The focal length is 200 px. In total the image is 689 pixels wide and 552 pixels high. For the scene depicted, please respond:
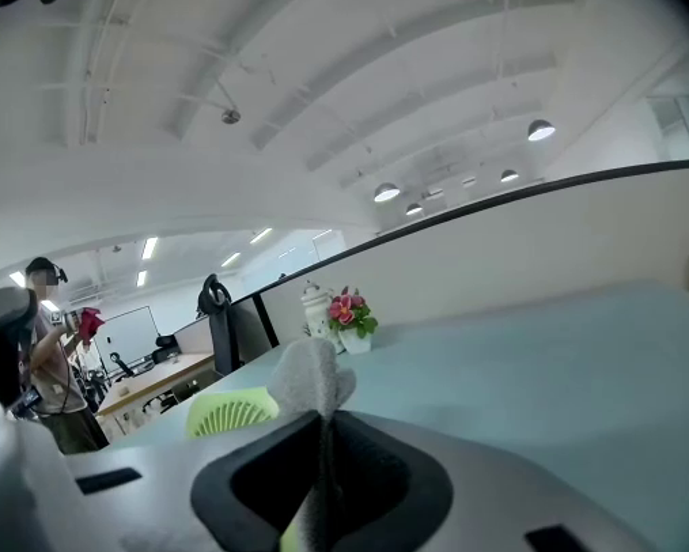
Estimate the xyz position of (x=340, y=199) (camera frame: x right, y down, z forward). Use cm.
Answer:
(-9.2, -199.1, 520.3)

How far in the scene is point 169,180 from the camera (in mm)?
1902

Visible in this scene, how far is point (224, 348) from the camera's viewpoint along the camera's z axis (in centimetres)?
76.1

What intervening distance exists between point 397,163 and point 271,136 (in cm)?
305.9

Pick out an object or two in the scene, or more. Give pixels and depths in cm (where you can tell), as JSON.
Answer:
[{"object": "person", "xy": [56, 354]}, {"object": "fan", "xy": [233, 412], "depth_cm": 12.3}, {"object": "cloth", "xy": [310, 377], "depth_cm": 10.7}]

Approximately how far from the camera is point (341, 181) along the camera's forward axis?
506.6 centimetres

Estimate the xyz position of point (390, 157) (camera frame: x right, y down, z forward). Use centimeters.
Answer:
(109.9, -282.1, 454.9)

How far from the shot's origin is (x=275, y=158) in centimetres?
353.2

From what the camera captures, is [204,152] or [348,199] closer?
[204,152]

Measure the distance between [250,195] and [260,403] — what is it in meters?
3.440

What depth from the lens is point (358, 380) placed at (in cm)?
32.3

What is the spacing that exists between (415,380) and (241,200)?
10.691ft

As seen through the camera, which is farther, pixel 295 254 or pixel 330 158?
pixel 295 254

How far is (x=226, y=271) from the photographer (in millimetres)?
5088

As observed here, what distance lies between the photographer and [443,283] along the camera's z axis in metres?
0.487

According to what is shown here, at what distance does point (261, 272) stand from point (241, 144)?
11.080 ft

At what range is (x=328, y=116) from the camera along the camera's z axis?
3072 millimetres

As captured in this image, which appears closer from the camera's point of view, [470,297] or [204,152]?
[470,297]
